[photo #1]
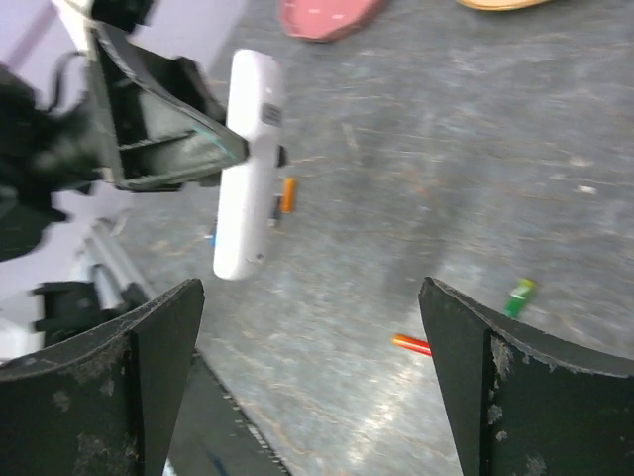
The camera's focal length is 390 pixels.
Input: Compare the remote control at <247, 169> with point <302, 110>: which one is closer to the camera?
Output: The remote control at <247, 169>.
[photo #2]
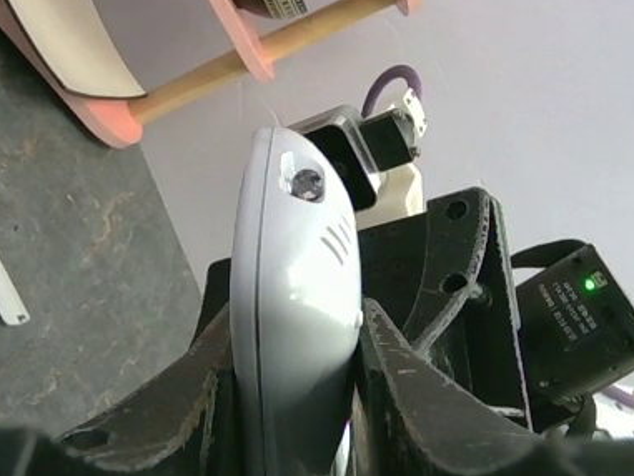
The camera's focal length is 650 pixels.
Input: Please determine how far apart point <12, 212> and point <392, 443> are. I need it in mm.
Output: 464 millimeters.
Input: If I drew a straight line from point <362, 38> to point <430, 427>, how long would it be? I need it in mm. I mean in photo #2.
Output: 767 millimeters.
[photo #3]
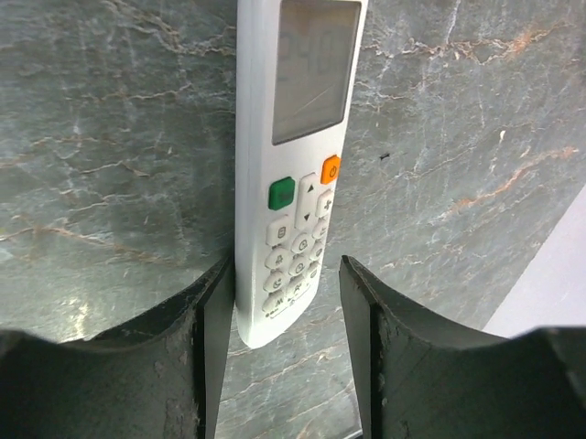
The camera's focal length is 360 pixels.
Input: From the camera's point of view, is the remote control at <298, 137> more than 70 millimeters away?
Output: Yes.
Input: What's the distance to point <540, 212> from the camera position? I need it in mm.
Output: 344 millimeters.
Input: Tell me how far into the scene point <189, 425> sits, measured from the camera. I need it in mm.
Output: 83 millimeters.
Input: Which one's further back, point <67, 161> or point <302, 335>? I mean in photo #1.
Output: Point <302, 335>.
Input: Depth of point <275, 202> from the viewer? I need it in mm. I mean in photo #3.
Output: 116 millimeters.
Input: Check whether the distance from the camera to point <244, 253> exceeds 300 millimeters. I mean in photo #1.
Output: No.
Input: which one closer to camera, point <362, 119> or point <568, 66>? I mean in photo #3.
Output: Point <362, 119>.
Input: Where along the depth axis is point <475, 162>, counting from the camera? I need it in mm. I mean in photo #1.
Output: 354 millimeters.
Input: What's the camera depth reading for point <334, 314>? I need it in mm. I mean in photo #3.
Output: 224 millimeters.
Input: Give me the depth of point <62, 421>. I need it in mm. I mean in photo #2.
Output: 432 millimeters.
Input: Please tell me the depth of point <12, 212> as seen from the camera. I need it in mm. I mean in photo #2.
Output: 476 millimeters.
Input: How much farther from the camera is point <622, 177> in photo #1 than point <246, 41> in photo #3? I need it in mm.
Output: 197 millimeters.
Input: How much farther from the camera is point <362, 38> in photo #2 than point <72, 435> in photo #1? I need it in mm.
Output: 730 millimeters.
